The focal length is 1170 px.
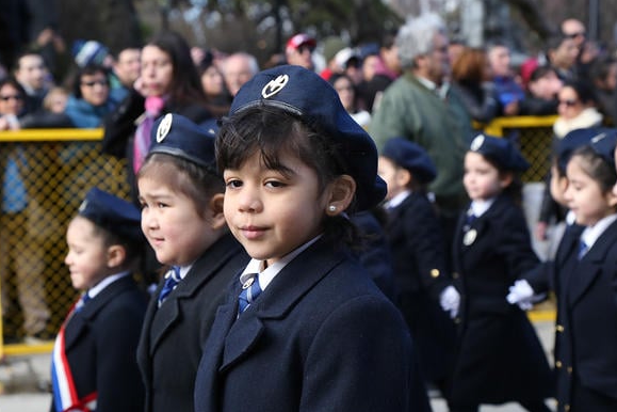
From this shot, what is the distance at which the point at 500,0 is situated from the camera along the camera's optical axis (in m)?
18.7

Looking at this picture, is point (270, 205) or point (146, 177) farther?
point (146, 177)

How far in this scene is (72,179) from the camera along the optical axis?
25.4 feet

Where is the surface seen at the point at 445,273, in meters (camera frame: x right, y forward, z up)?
(0.71, 6.00, -0.35)

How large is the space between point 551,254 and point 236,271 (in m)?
4.74

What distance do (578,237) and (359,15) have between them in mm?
18051

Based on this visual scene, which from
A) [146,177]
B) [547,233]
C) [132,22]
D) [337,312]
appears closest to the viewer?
[337,312]

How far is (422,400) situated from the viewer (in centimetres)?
292

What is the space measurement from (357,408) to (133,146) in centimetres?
369

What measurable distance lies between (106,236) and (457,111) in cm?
330

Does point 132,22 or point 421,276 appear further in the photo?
point 132,22

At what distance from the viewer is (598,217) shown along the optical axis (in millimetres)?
4607

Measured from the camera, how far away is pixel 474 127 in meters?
8.20

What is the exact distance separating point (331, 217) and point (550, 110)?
22.2 ft

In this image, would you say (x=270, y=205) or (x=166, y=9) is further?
(x=166, y=9)

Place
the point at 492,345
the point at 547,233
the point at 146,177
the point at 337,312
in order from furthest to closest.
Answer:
the point at 547,233 > the point at 492,345 > the point at 146,177 > the point at 337,312

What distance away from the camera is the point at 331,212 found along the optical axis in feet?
8.00

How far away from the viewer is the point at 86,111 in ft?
26.8

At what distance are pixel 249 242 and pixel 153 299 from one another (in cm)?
117

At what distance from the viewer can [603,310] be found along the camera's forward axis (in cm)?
452

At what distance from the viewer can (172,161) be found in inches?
136

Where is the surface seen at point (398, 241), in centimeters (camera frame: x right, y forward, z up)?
(47, 618, -19)

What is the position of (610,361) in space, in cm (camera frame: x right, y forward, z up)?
(115, 447, -59)
